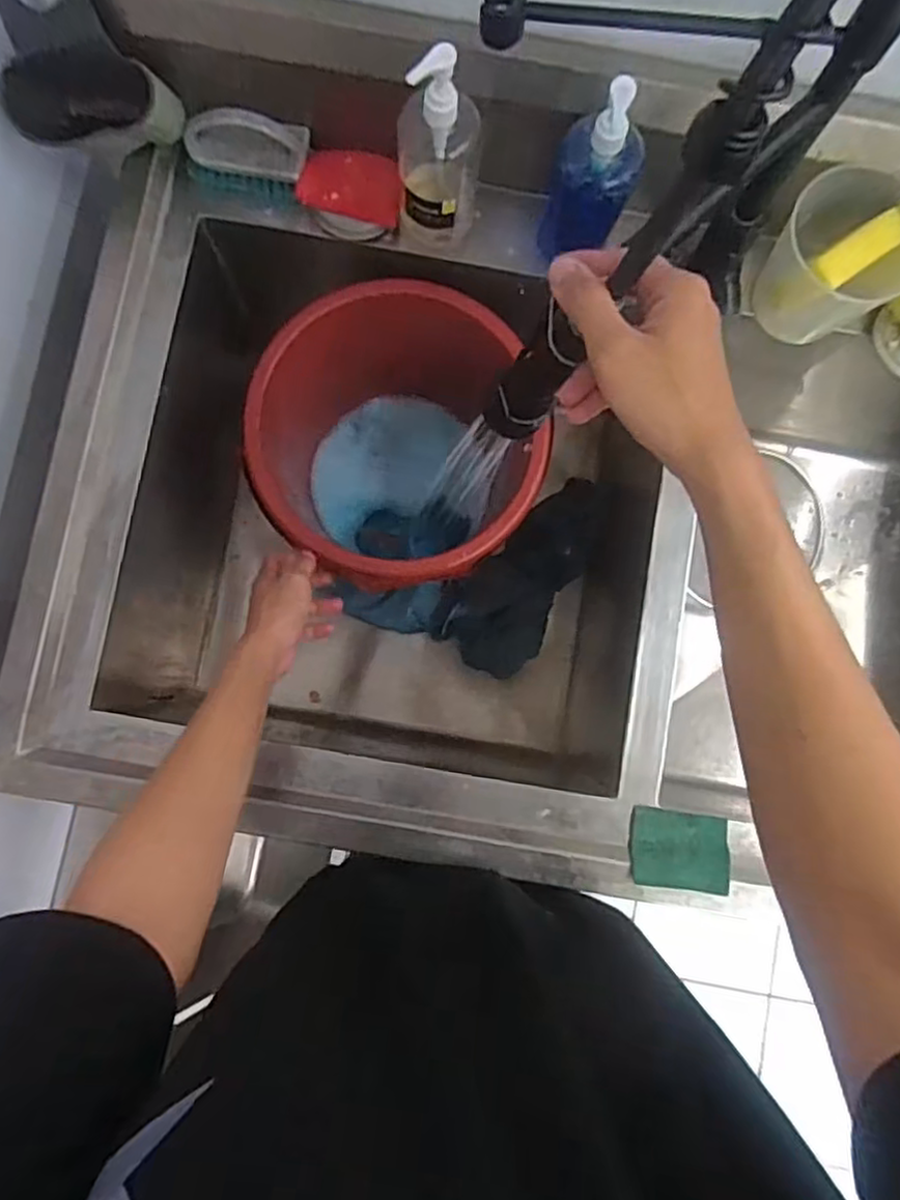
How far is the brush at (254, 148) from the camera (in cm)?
68.2
